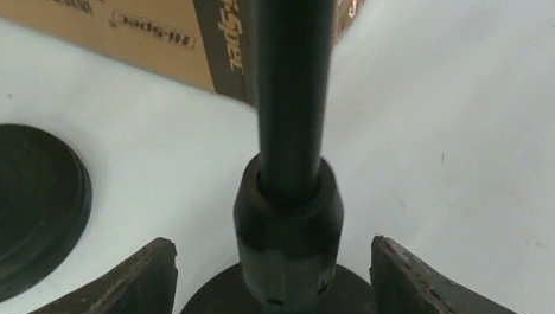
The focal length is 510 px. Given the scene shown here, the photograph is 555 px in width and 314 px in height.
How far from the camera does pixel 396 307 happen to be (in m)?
0.121

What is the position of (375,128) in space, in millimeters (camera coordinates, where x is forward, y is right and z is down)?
(306, 58, -17)

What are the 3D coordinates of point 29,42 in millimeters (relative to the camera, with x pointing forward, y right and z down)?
(357, -173, -80)

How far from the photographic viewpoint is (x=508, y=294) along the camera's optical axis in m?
0.241

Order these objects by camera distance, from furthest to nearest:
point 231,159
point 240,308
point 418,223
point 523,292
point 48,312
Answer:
point 231,159, point 418,223, point 523,292, point 240,308, point 48,312

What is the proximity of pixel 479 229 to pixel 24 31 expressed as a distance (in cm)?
32.7

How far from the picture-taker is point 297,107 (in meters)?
0.078

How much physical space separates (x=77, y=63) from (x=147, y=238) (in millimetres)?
148

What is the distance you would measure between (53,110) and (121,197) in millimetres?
84

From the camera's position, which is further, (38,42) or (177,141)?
(38,42)

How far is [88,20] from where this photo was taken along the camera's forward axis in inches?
12.37

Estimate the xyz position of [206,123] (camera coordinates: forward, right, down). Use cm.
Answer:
(30.9, -4.3, -2.0)

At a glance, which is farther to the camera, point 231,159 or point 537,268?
point 231,159

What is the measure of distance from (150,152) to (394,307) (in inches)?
8.08

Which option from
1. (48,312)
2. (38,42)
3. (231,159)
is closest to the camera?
(48,312)

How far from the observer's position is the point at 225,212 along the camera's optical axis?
271mm

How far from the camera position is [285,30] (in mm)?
67

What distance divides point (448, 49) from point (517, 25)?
59 mm

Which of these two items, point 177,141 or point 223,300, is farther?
point 177,141

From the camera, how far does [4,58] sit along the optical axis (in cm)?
34.8

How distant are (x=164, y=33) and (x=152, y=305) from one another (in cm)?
20.2

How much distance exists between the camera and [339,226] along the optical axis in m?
0.107

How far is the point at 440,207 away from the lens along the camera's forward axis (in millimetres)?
272
